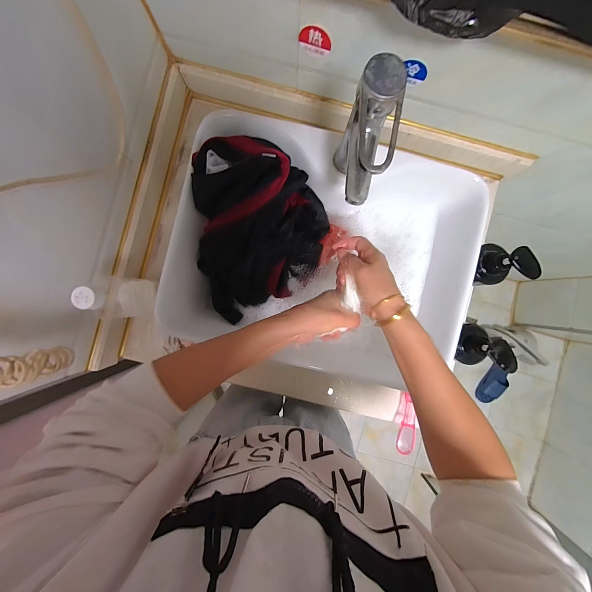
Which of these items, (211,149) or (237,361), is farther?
(211,149)

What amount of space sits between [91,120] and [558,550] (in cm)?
67.0

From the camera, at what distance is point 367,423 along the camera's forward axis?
133.1 cm

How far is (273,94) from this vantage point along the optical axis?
504 millimetres

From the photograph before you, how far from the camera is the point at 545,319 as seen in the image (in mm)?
1195

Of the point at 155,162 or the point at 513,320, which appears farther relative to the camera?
the point at 513,320

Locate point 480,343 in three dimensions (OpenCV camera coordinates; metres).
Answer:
(0.292, 0.075, 0.413)

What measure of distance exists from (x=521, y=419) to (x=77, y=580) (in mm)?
1838

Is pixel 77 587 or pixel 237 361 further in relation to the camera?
pixel 237 361

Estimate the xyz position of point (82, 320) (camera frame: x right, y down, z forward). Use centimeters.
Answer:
(-35.6, 4.1, 43.5)

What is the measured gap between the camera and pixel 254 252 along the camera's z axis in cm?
44.6

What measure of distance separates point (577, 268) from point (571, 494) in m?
1.046

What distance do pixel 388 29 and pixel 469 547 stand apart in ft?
1.875

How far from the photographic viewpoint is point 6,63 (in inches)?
10.34

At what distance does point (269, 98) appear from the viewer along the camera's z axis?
51.7 centimetres

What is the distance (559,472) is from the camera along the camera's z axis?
1261 mm

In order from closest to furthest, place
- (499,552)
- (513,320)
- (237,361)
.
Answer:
1. (499,552)
2. (237,361)
3. (513,320)

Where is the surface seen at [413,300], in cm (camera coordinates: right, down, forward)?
(21.9, 0.9, 48.8)

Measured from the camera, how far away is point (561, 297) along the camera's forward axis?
113.3 centimetres

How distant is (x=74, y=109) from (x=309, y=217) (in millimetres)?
352

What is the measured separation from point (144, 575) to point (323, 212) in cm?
46.8

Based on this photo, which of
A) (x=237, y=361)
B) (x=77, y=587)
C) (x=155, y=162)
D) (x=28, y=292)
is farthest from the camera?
(x=155, y=162)

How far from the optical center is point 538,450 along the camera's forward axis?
1349 mm
